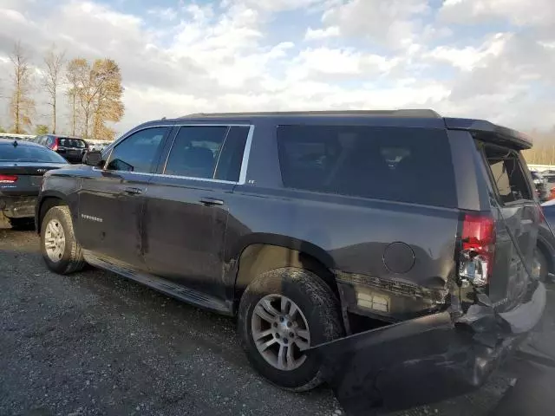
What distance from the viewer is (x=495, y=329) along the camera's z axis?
2.33 meters

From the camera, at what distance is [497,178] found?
272 centimetres

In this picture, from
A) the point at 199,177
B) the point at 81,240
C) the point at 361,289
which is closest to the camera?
the point at 361,289

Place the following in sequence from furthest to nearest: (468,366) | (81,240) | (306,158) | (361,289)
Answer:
(81,240) > (306,158) > (361,289) > (468,366)

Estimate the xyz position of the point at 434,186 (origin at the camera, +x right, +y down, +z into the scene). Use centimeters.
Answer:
(91, -12, 246)

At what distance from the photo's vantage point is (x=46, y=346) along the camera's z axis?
3.40 meters

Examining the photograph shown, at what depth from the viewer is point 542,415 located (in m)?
2.52

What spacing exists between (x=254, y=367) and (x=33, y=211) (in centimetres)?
573

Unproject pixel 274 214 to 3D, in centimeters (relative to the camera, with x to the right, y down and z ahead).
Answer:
(-2, 5, 300)

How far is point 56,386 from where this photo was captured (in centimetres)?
285

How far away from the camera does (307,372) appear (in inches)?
110

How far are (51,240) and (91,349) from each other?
8.15ft

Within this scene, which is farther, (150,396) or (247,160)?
(247,160)

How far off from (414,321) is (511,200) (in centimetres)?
121

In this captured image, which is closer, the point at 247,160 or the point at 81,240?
the point at 247,160

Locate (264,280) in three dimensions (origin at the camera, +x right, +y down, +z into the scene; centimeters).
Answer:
(-10, 52, 304)

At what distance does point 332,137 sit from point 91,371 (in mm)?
2402

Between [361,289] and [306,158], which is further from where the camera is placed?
[306,158]

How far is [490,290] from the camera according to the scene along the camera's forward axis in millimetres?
2404

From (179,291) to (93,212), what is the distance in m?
1.64

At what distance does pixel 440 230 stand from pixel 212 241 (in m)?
1.76

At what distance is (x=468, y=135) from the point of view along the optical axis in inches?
97.2

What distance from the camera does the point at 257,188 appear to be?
3.19 metres
